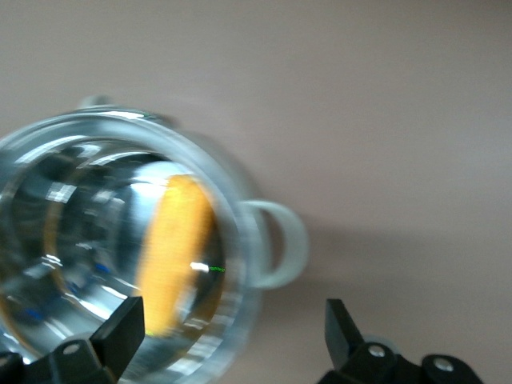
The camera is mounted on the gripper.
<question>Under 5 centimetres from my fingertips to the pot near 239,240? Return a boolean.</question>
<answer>false</answer>
